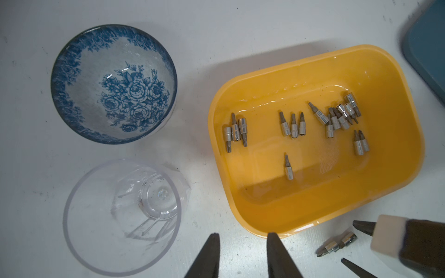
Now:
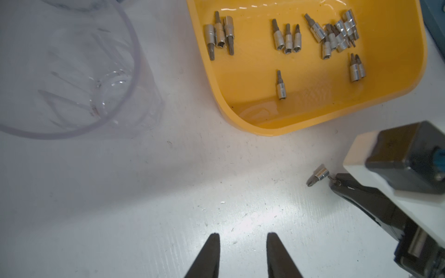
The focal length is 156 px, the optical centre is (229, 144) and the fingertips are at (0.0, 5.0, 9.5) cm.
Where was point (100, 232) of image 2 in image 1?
out of view
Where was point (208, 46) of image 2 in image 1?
[226, 143]
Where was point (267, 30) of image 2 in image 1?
[275, 120]
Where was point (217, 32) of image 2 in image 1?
[233, 131]
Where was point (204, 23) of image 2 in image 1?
[223, 124]
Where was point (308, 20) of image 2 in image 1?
[311, 107]
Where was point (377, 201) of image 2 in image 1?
out of view
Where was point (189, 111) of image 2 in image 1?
[210, 195]
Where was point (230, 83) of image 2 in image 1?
[244, 170]
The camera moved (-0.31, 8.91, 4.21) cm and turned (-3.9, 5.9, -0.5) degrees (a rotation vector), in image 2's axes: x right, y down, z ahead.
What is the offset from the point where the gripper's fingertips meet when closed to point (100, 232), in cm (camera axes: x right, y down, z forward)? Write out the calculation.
Match in image 1: out of view, so can't triangulate
Estimated depth ≈ 16.0 cm
Right of the camera ≈ -13.3 cm
Down from the camera ≈ 8.5 cm
Offset = (right, down, depth) - fingertips = (-13.3, 8.5, 16.0) - (0.0, 5.0, 9.5) = (-13.3, 3.5, 6.5) cm
Between the fingers? no
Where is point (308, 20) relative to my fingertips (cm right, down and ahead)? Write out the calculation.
Match in image 1: (311, 107)
Lens distortion: small
Corrected for the turn = (311, 107) rotated by (3.9, -5.9, 0.5) degrees = (293, 98)
Shift in y = 98 - 20 = 78 px
Pixels from centre = 98 - 144 = -46 px
Depth = (focal length · move down - pixels from centre · move ahead) / shift = (156 · 8.91 - (-46) · 4.21) / 78 = (1389.96 - (-193.66)) / 78 = 1583.62 / 78 = 20.3 cm
Right of the camera ≈ 10.2 cm
Down from the camera ≈ -15.1 cm
Offset = (right, down, depth) - fingertips = (10.2, -15.1, 20.3) - (0.0, 5.0, 9.5) = (10.2, -20.1, 10.8) cm
Between the fingers? no
